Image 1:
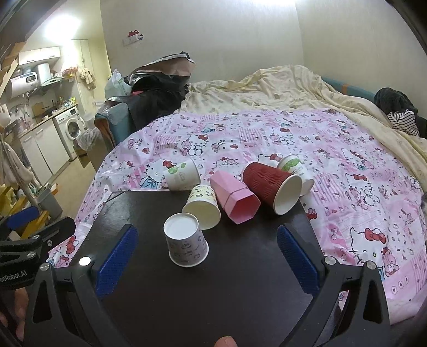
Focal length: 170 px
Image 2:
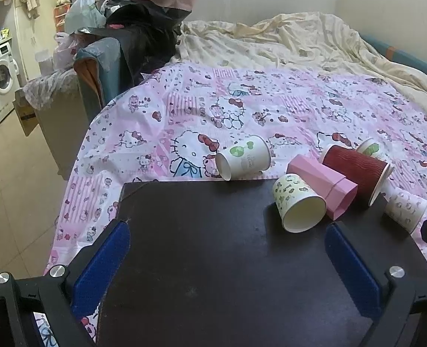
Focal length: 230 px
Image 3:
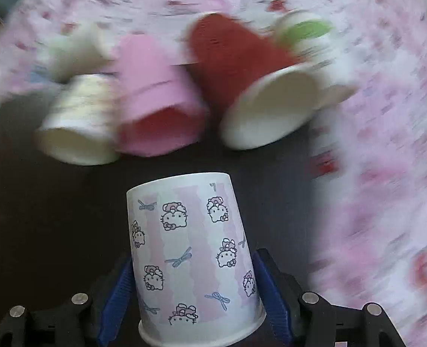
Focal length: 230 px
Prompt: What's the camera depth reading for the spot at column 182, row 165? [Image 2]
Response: Approx. 42 cm

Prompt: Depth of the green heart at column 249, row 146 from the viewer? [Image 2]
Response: Approx. 39 cm

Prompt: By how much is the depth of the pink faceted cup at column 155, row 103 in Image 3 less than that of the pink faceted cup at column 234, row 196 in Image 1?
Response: 14 cm

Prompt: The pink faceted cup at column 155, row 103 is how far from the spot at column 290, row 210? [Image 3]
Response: Approx. 14 cm

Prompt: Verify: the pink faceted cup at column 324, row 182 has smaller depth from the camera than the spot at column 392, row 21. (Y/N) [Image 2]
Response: Y

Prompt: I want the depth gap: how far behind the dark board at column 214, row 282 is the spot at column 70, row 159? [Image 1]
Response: Approx. 179 cm

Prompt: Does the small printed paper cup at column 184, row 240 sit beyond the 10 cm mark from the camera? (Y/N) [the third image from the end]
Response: Y

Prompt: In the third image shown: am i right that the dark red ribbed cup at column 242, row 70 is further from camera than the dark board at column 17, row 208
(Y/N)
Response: N

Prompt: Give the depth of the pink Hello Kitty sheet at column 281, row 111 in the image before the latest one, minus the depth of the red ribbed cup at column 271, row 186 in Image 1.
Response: 29 cm

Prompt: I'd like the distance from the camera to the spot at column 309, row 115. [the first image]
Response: Approx. 79 cm

